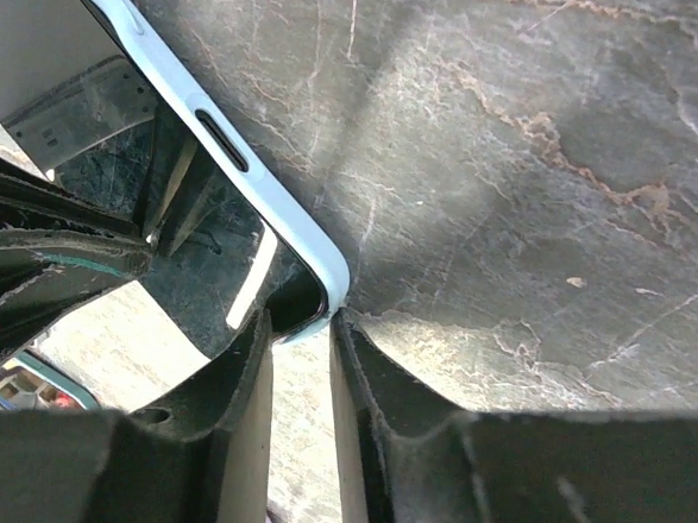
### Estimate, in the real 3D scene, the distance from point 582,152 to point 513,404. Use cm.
7.0

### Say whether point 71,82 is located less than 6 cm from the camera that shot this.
Nope

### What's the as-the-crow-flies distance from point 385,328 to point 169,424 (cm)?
8.5

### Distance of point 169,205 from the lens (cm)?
15.2

